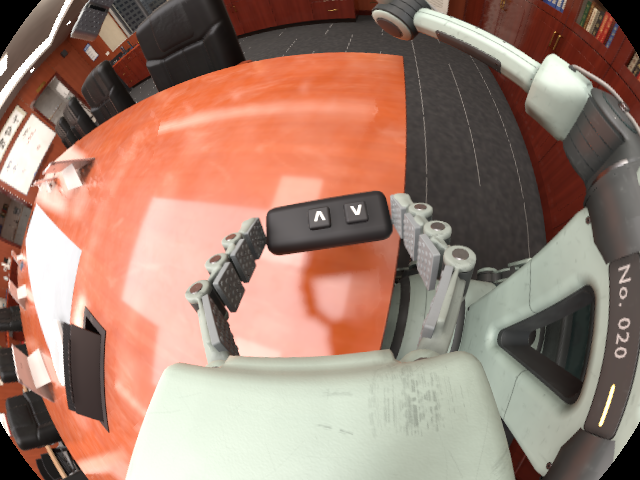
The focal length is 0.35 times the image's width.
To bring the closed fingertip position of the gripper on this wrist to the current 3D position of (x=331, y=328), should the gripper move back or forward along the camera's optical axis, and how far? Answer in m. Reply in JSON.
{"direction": "forward", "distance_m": 0.056}

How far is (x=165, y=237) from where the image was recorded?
27.8 cm

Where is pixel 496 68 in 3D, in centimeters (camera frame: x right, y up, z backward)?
(22.7, 22.1, -15.8)

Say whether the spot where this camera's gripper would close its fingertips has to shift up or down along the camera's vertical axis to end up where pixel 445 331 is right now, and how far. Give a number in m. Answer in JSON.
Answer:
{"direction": "down", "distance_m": 0.039}

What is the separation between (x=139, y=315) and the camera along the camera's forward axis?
0.813 feet

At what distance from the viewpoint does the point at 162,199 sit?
30.5 centimetres

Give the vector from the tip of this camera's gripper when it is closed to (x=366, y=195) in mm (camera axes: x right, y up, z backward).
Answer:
(30, 23, -8)

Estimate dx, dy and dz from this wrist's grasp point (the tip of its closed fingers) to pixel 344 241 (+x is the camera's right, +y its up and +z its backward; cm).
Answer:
(1.3, -1.1, -0.4)

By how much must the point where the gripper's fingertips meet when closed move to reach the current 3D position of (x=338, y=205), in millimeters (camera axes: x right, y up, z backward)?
(10, 15, -8)

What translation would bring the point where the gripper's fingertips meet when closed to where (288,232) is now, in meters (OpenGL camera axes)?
(-0.026, -0.004, -0.009)

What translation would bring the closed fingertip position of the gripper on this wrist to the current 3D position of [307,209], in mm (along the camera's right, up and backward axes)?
(-13, 12, -11)

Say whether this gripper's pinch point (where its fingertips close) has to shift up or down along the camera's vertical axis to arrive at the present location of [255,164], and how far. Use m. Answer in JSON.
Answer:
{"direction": "up", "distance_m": 0.094}

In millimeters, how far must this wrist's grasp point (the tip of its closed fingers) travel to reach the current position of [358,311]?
103

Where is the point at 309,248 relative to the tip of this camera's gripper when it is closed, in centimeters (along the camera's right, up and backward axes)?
(-1.1, -1.6, -0.9)

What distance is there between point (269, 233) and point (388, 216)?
87 millimetres

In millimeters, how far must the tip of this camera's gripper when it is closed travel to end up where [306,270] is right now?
90

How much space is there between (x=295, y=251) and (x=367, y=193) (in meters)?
0.068

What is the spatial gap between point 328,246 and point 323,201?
3.3cm

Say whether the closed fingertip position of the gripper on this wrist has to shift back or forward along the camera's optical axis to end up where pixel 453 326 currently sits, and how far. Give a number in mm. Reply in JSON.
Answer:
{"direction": "back", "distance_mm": 88}

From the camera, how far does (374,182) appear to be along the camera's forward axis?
0.245 metres
